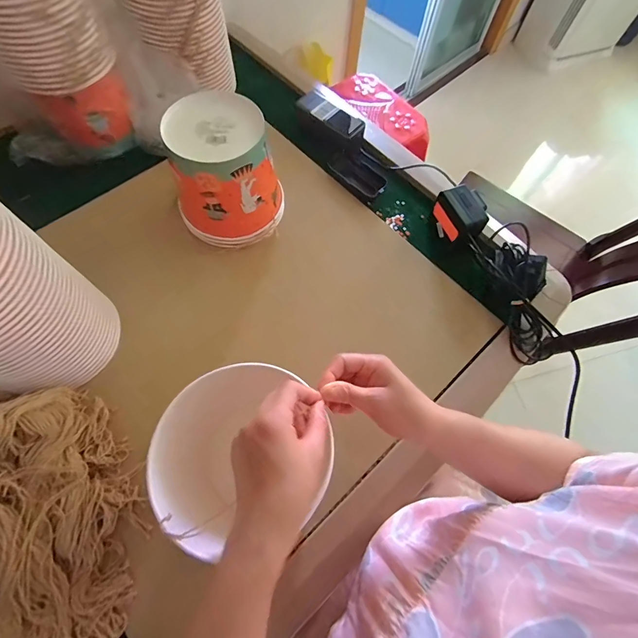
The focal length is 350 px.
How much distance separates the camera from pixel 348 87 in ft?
3.226

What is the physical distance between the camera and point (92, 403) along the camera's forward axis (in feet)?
1.429

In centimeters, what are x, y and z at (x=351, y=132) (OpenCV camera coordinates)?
(5.9, -33.4, 62.8)

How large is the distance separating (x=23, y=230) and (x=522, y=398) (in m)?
1.377

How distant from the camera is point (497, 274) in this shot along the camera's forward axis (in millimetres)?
512

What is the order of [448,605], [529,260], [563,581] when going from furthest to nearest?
[529,260] → [448,605] → [563,581]

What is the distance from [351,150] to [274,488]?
0.581 meters

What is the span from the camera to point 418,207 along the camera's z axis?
24.01 inches

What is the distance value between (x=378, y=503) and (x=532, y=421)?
1008 mm

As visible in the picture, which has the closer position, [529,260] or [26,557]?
[26,557]

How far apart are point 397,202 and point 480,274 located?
7.61 inches

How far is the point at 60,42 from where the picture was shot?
454 mm

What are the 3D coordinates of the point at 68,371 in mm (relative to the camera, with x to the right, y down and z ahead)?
(-298, 63, 416)

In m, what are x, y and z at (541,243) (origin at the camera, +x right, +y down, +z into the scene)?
(0.638, -0.216, 1.005)

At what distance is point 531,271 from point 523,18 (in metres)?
2.430

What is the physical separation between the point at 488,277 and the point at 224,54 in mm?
618

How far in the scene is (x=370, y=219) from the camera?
0.584 m

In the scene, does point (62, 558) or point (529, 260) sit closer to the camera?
point (62, 558)

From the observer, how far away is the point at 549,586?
0.242 metres

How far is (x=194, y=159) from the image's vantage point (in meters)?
0.428

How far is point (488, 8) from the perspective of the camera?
6.318ft

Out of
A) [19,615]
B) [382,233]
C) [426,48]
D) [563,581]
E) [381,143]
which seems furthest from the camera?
[426,48]

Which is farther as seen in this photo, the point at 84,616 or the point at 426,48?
the point at 426,48
